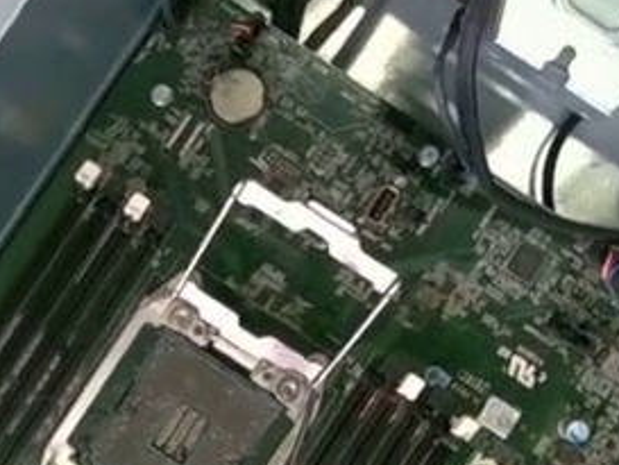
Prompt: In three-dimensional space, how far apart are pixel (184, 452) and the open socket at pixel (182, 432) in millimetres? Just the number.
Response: 7

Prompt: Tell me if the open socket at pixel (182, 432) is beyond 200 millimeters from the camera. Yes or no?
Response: Yes.

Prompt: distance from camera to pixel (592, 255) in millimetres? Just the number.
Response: 344

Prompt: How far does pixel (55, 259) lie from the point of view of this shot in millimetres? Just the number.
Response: 321

